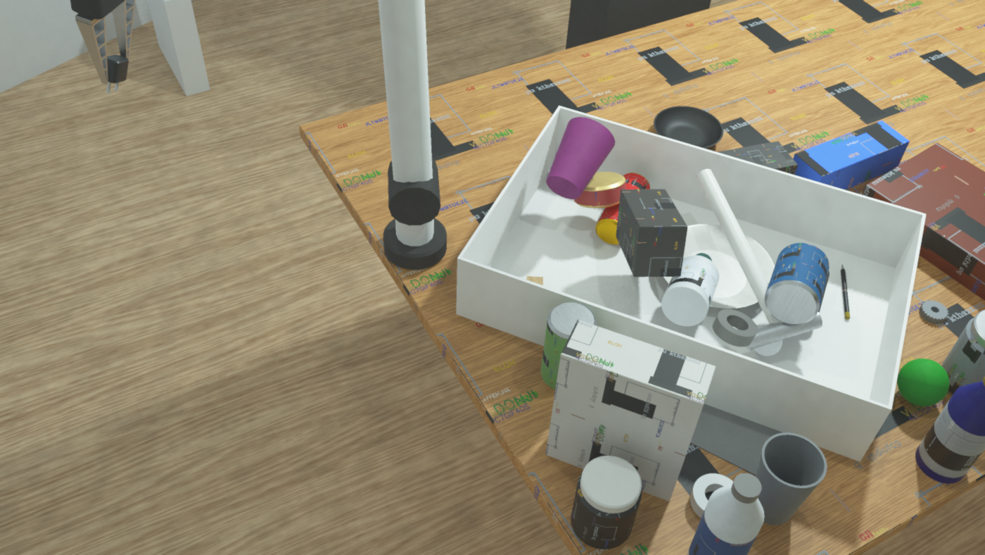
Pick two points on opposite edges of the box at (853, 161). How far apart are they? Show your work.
True size ≈ 8.7 cm
Opposite edges: (843, 135), (861, 182)
Apparent size = √((861 - 843)² + (182 - 135)²) = 50 px
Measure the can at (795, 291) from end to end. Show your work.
True size ≈ 12.3 cm
Opposite edges: (785, 323), (811, 244)
Apparent size = √((811 - 785)² + (323 - 244)²) = 83 px
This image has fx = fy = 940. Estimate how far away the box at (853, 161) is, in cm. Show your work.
Distance = focal length · true size / apparent size = 940 · 8.7 / 50 = 163.6 cm
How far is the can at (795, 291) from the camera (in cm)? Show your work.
Distance = focal length · true size / apparent size = 940 · 12.3 / 83 = 139.3 cm
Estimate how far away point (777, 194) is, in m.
1.51
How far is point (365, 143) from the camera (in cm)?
167.6
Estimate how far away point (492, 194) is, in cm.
159.7
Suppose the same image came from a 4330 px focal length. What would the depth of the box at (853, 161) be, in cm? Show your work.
Distance = focal length · true size / apparent size = 4330 · 8.7 / 50 = 753.4 cm
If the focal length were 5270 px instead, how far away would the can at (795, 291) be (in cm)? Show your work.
Distance = focal length · true size / apparent size = 5270 · 12.3 / 83 = 781.0 cm
